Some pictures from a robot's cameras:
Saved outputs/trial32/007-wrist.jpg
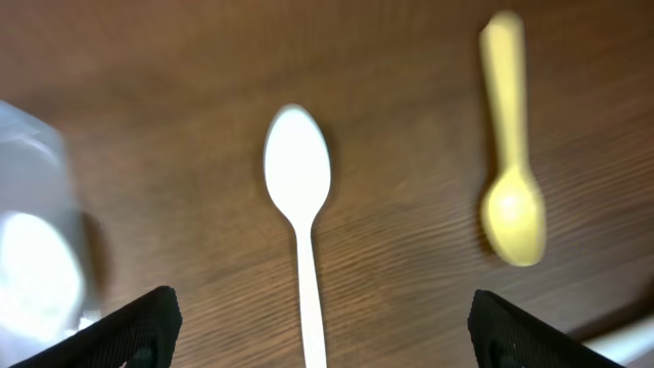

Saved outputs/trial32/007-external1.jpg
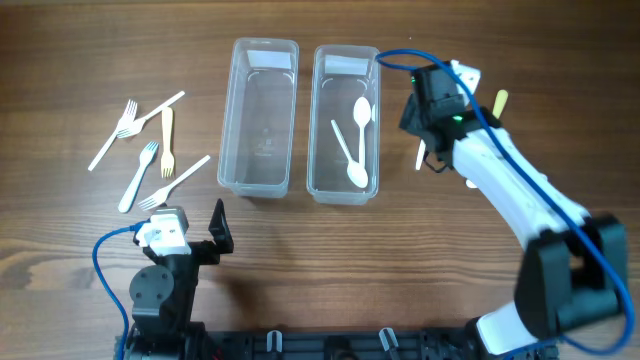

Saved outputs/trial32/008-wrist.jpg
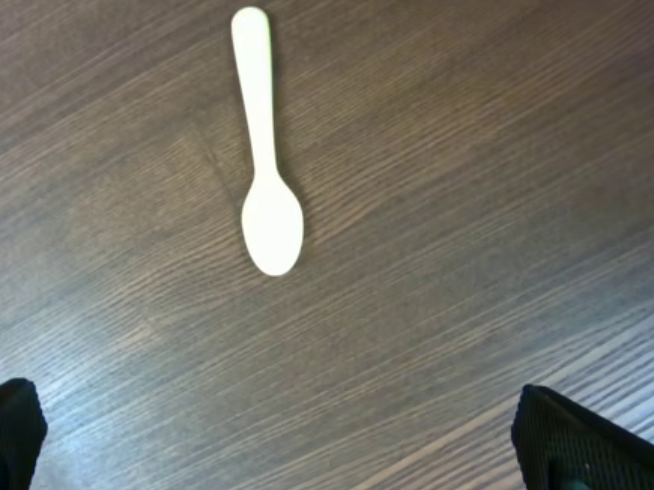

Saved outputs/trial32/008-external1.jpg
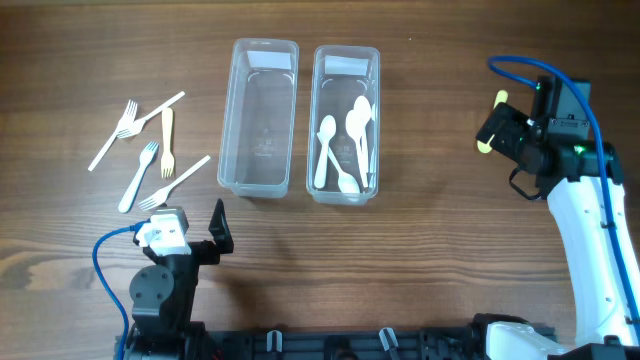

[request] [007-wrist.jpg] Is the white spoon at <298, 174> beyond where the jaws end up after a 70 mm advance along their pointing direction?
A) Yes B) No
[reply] A
